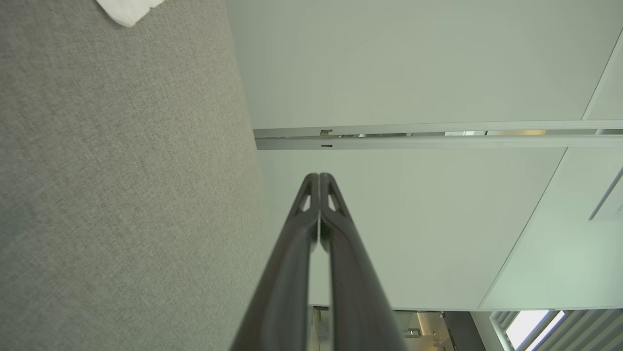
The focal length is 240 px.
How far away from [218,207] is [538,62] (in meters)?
0.816

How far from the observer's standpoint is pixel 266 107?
69.8 centimetres

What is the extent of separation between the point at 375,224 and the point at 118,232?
2.760 feet

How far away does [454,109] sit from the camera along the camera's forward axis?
0.652m

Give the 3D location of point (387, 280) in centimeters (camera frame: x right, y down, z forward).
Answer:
(33.9, 50.5, 105.9)

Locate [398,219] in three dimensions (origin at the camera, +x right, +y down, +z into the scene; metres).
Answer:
(0.318, 0.188, 0.875)

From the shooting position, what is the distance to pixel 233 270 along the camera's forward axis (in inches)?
12.60

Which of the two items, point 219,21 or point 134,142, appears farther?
point 219,21

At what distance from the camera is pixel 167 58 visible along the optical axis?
0.205m

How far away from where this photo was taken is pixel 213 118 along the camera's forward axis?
0.279 metres

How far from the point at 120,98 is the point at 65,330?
0.148m

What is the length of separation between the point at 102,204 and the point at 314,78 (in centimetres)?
58.0

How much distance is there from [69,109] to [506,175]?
0.978 m

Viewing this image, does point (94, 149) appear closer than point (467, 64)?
Yes

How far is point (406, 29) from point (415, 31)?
0.022m

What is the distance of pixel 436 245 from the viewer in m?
0.929

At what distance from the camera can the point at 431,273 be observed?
1013 millimetres

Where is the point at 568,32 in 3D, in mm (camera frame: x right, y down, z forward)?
(630, -334, 541)

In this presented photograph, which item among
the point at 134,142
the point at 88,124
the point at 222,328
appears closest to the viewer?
the point at 88,124

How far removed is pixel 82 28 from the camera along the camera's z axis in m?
0.135

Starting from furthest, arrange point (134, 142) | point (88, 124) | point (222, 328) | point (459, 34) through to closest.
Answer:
point (459, 34) → point (222, 328) → point (134, 142) → point (88, 124)

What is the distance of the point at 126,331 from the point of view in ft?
0.540

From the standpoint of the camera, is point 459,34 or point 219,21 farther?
point 459,34
